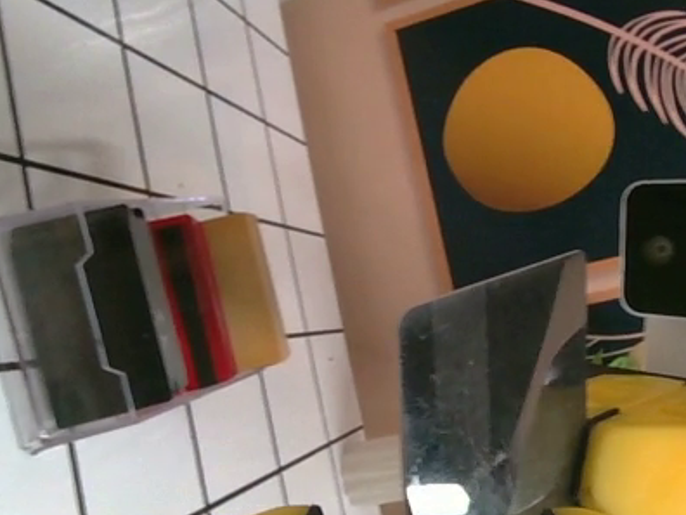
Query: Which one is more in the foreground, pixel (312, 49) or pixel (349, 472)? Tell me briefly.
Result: Pixel (349, 472), I think.
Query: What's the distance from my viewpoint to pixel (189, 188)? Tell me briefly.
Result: 49.8 centimeters or so.
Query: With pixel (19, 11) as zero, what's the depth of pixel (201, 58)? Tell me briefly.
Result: 18.1 centimeters, approximately.
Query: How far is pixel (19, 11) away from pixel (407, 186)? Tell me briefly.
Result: Roughly 45.3 centimeters.
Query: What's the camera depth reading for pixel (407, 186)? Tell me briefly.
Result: 76.4 centimeters.
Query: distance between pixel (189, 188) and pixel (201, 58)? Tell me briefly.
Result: About 12.8 centimeters, straight-line.
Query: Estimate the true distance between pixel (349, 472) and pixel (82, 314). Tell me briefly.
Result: About 36.5 centimeters, straight-line.
